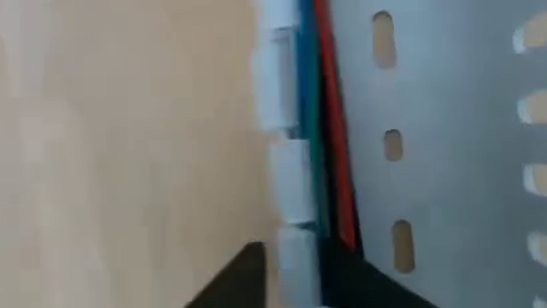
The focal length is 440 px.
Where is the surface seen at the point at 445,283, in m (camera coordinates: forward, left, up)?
(0.111, -0.044, -0.033)

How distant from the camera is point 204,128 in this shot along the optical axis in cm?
10.0

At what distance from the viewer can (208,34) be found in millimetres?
99

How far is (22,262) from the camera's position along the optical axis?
0.108m

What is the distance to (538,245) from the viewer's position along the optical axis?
10.6cm

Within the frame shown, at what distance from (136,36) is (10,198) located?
0.052 m

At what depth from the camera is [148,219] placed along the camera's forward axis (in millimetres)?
104

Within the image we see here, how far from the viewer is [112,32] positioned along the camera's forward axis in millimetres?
102

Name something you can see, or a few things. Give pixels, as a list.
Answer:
- cables (327, 148)

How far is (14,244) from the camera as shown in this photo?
107 millimetres

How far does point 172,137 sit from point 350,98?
0.047 meters

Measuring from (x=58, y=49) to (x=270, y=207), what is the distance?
6.3 cm

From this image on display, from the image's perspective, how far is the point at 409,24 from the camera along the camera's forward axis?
11.1 cm

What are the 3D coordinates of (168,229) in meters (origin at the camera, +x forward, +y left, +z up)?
(0.103, 0.025, -0.018)
